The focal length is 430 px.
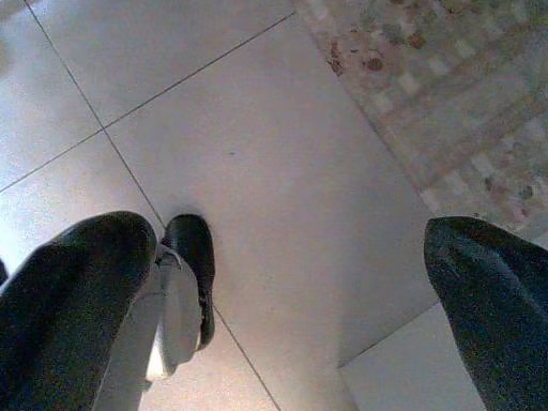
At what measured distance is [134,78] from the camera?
622mm

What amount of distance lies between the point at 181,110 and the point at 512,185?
0.528m

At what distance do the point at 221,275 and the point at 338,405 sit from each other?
0.269m

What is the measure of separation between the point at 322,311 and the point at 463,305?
0.599 metres

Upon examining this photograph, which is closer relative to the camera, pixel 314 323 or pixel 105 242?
pixel 105 242

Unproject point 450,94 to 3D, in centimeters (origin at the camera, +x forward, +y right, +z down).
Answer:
(67.4, 27.4, -17.4)

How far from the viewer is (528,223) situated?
0.696m

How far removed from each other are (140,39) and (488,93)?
21.37 inches

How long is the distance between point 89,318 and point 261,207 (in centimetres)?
58.1

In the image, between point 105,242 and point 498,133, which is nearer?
point 105,242

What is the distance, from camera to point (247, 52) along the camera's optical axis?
63.7 centimetres

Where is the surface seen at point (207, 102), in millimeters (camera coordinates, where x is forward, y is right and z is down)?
(634, -100, -155)

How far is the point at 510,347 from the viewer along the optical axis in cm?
7.4

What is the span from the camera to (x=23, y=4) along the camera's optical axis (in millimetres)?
602

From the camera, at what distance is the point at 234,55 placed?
0.635m

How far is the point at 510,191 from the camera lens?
691 millimetres

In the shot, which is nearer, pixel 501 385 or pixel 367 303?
pixel 501 385

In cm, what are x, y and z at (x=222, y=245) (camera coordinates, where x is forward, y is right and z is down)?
(64.9, -7.8, 5.9)

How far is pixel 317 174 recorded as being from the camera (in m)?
0.658

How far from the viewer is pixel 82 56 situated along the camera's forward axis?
613 millimetres

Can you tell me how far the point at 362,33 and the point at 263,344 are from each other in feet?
1.631
